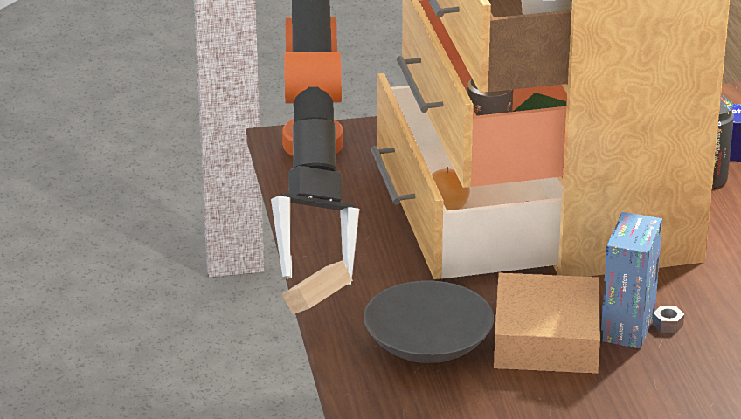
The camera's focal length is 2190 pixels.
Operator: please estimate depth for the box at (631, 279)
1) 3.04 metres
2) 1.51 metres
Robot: 1
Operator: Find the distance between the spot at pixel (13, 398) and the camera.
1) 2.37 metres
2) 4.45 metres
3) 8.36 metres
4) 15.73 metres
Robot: 2
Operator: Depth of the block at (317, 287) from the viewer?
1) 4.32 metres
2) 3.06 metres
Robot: 2
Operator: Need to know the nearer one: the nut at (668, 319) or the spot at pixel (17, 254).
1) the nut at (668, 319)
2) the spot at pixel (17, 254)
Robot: 1
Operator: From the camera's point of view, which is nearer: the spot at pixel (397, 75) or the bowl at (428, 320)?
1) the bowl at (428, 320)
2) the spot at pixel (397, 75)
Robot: 1
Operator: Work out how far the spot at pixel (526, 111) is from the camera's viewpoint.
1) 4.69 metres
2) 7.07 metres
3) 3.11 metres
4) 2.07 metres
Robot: 3
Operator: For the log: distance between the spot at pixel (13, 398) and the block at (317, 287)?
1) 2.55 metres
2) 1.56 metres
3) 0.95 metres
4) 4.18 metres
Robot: 2
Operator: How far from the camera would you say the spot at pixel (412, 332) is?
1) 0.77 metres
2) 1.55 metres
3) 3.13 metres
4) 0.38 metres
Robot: 3
